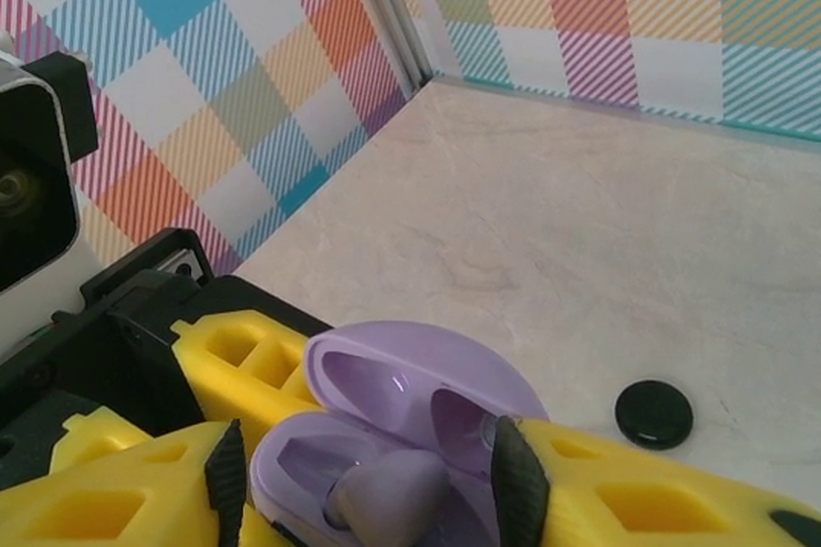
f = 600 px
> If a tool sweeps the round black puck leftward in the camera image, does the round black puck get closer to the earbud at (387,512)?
Yes
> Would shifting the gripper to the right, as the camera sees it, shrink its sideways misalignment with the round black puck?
Yes
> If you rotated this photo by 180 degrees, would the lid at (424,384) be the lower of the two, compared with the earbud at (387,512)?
Yes
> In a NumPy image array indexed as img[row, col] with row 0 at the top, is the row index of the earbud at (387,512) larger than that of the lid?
Yes
